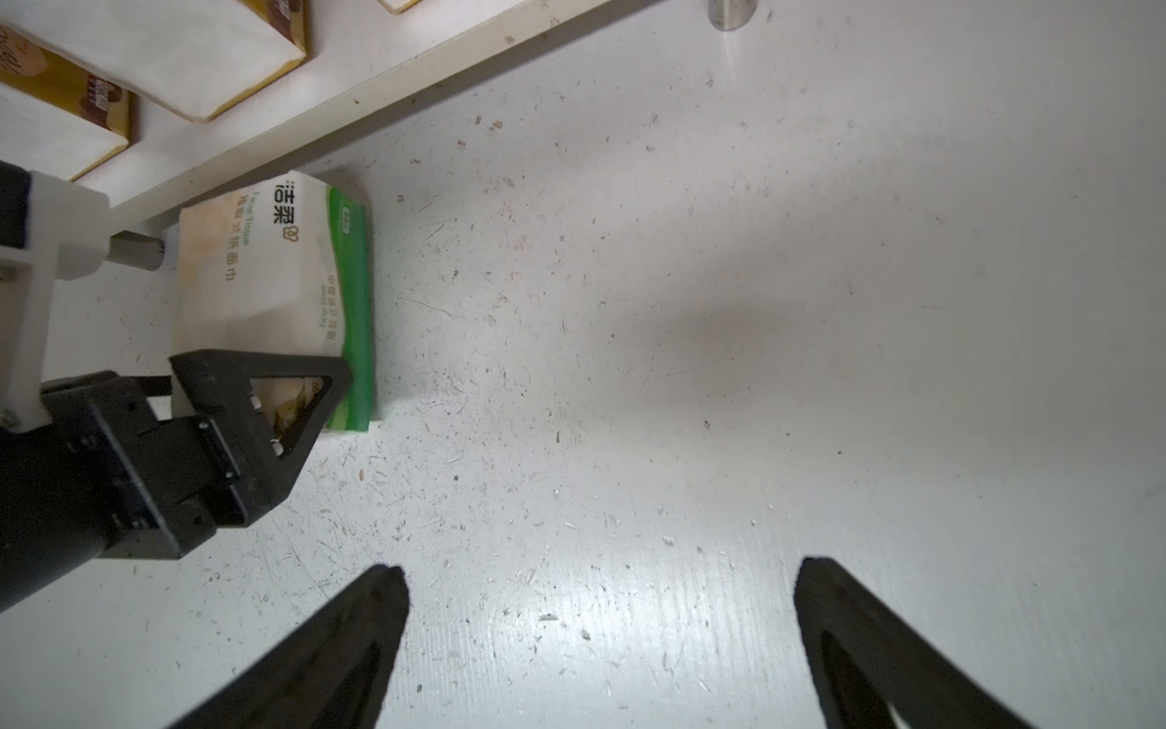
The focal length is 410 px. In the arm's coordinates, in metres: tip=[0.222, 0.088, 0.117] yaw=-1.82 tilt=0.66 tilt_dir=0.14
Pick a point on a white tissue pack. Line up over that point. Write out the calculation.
White tissue pack: pixel (271, 284)
Going straight down, the gripper lands at: (660, 497)
Gap right in the picture ≈ -0.196 m
Gap up in the picture ≈ 0.101 m
Picture right, in the arm's axes = (cos(yaw), sin(yaw)) = (cos(-1.82), sin(-1.82)) = (-0.247, -0.969)
Picture up, in the arm's axes = (-sin(yaw), cos(yaw)) = (0.969, -0.247)
Move = gap right × picture right + gap up × picture up = -0.196 × (-0.247, -0.969) + 0.101 × (0.969, -0.247) = (0.146, 0.165) m
Goal = tip + move = (0.222, 0.088) + (0.146, 0.165) = (0.368, 0.253) m
Distance to move = √(0.146² + 0.165²) = 0.220 m
Lined up to begin with (within 0.02 m)? 0.220 ≥ 0.02, so no
